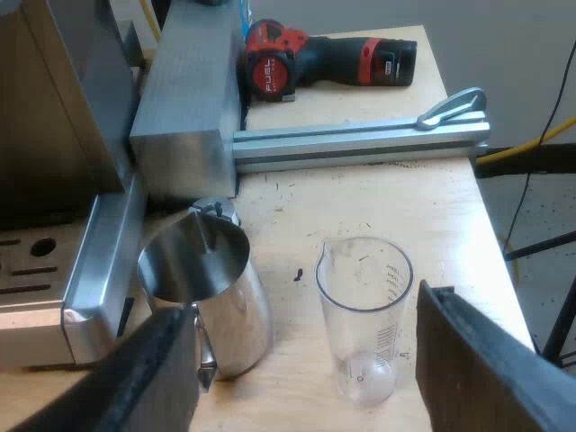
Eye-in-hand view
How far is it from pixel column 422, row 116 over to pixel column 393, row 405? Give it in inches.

Just about 11 inches.

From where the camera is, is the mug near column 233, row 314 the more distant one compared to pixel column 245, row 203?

no

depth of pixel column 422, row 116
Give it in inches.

I'd say 21 inches.

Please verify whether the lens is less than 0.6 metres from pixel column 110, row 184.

yes

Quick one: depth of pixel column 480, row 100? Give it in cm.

54 centimetres.

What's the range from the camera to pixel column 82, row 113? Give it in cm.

Approximately 41 centimetres.

